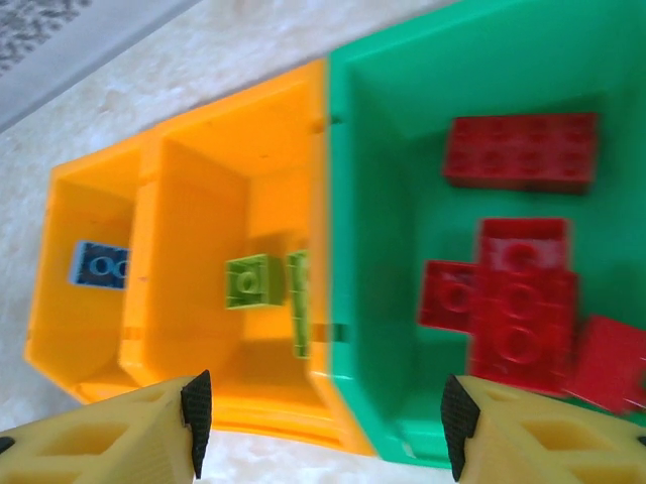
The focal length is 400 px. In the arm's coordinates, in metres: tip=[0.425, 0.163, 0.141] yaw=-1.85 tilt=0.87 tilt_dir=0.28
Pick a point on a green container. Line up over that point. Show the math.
Green container: at (476, 57)
Spot straight below the gripper: (458, 371)
Offset right in the picture ≈ 0.033 m
Offset up in the picture ≈ 0.127 m
Picture right, in the arm's axes = (cos(yaw), sin(yaw)) = (cos(-1.85), sin(-1.85)) = (-0.276, -0.961)
Picture up, in the arm's axes = (-sin(yaw), cos(yaw)) = (0.961, -0.276)
Move = offset right · picture right + offset up · picture up = 0.033 · (-0.276, -0.961) + 0.127 · (0.961, -0.276) = (0.113, -0.067) m
Goal = tip + move = (0.425, 0.163) + (0.113, -0.067) = (0.538, 0.096) m
Distance to move = √(0.113² + (-0.067)²) = 0.131 m
Lined up before moving (within 0.02 m)? 0.131 ≥ 0.02, so no
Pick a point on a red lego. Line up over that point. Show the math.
Red lego: at (530, 151)
Spot straight below the gripper: (458, 371)
Offset right in the picture ≈ 0.046 m
Offset up in the picture ≈ 0.097 m
Picture right, in the arm's axes = (cos(yaw), sin(yaw)) = (cos(-1.85), sin(-1.85)) = (-0.276, -0.961)
Picture up, in the arm's axes = (-sin(yaw), cos(yaw)) = (0.961, -0.276)
Move = offset right · picture right + offset up · picture up = 0.046 · (-0.276, -0.961) + 0.097 · (0.961, -0.276) = (0.081, -0.071) m
Goal = tip + move = (0.425, 0.163) + (0.081, -0.071) = (0.506, 0.092) m
Distance to move = √(0.081² + (-0.071)²) = 0.108 m
Lined up before moving (within 0.02 m)? 0.108 ≥ 0.02, so no
